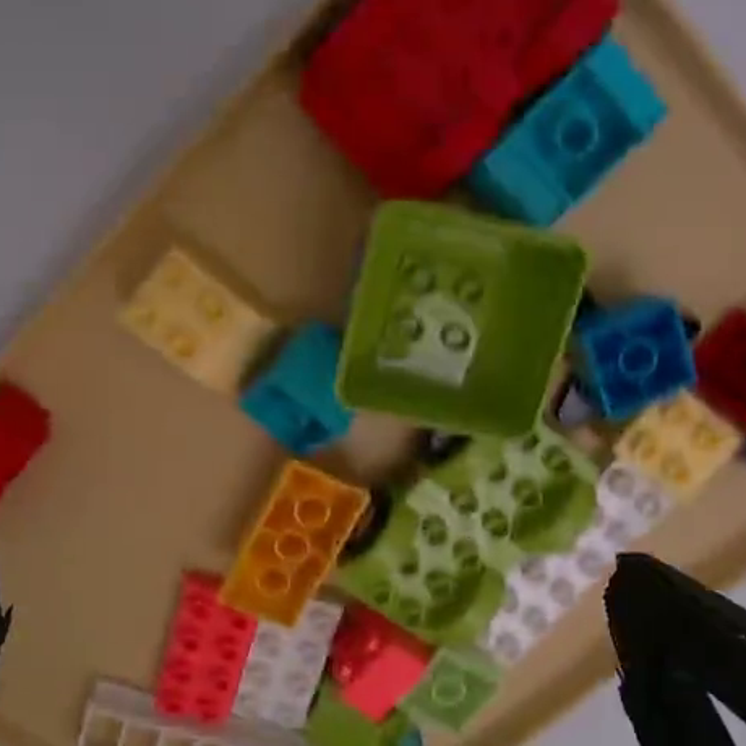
Is the pointing axis of your fingers within 0.04m of the yellow plastic toy-vehicle block at 292,547? Answer yes or no.
Answer: no
What two moves in the plane at right angles to the fingers would put the TCP in line with the red block at 210,641? [metres]
Answer: 0.039m left, 0.143m down
